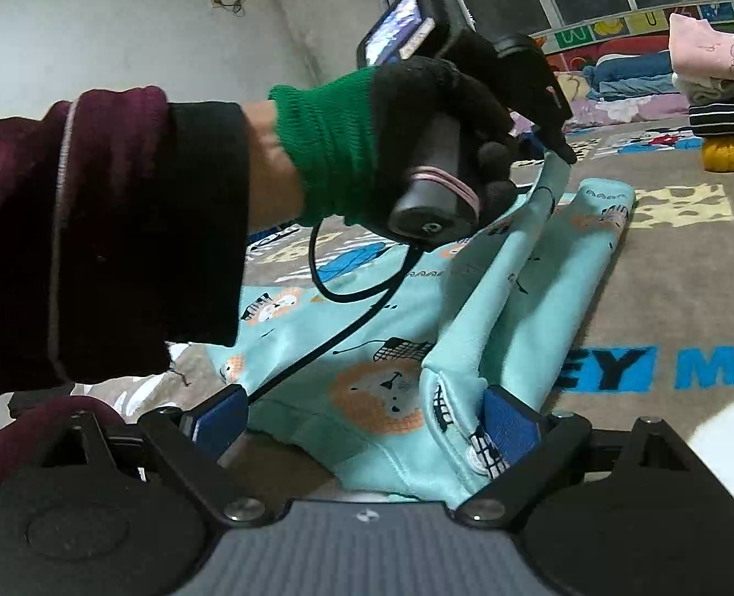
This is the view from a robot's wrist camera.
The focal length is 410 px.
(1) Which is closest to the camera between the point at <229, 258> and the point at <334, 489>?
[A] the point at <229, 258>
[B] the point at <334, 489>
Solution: A
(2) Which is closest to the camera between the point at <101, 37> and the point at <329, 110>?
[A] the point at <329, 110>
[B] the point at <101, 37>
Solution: A
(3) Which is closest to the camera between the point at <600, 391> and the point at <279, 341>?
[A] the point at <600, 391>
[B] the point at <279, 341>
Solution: A
